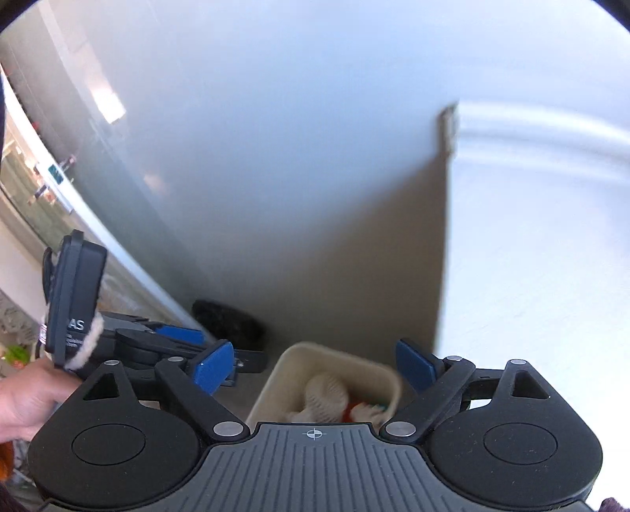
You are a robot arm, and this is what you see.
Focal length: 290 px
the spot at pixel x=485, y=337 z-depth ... 0.14 metres
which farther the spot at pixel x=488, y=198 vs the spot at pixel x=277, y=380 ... the spot at pixel x=277, y=380
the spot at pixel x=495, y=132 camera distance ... 0.21 metres
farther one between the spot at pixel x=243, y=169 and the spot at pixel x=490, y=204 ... the spot at pixel x=243, y=169
